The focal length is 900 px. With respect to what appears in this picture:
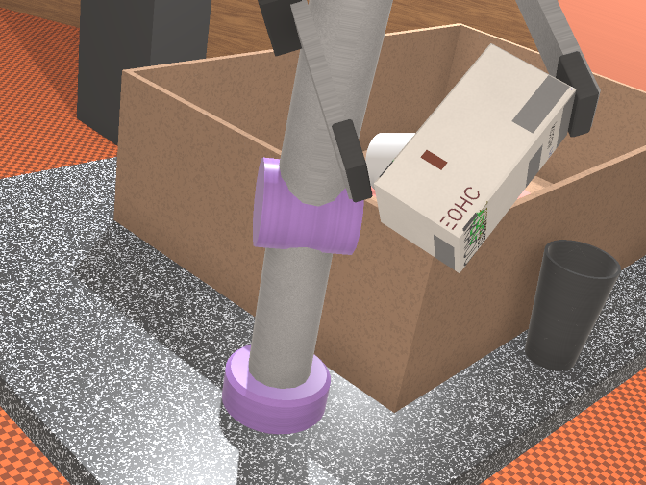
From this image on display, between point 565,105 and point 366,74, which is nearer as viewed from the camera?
point 565,105

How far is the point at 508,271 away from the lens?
81.3 centimetres

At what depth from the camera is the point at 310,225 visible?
634mm

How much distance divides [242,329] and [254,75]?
13.28 inches

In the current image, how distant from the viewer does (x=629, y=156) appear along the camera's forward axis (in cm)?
92.3

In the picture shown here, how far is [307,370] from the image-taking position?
2.354 feet

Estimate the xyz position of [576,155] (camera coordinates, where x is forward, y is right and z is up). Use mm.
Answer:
(1237, 352, 121)

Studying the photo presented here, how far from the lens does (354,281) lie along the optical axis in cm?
75.6

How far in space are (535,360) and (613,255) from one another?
0.752ft

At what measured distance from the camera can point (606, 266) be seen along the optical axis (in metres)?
0.846

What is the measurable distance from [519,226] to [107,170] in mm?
530

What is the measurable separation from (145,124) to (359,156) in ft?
2.088

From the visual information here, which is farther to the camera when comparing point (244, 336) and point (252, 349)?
point (244, 336)

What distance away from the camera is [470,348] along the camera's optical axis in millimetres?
827

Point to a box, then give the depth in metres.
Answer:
(474, 156), 0.288 metres

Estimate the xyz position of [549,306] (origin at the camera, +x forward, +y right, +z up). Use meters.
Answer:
(0.830, 0.211, -0.060)

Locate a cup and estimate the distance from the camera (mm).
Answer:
[568,301], 815 mm

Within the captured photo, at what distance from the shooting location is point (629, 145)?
3.876 ft

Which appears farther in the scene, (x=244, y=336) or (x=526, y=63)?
(x=244, y=336)
